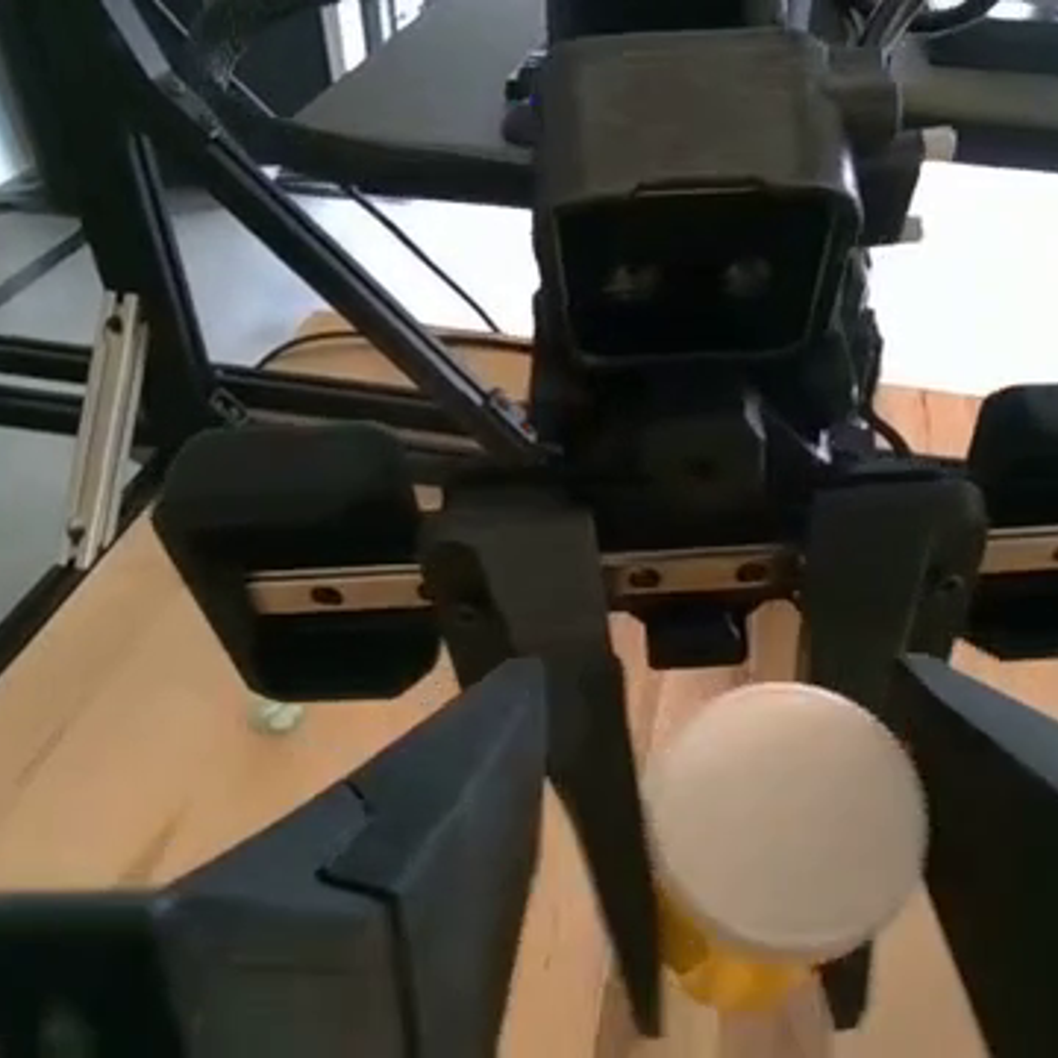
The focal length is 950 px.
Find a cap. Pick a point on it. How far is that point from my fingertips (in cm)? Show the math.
Where the fingertips would meet: pixel (736, 695), depth ≈ 10.9 cm
Cap: pixel (786, 809), depth ≈ 9.1 cm
Ahead = object depth - fingertip depth = 9.1 - 10.9 = -1.8 cm
Right of the fingertips ≈ 0.3 cm
Down from the fingertips ≈ 0.8 cm
Straight-line distance = √(ahead² + right² + down²) = √((-1.8)² + 0.3² + 0.8²) = 2.0 cm
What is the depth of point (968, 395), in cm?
67.3
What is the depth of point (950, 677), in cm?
9.8
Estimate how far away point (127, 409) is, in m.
0.53
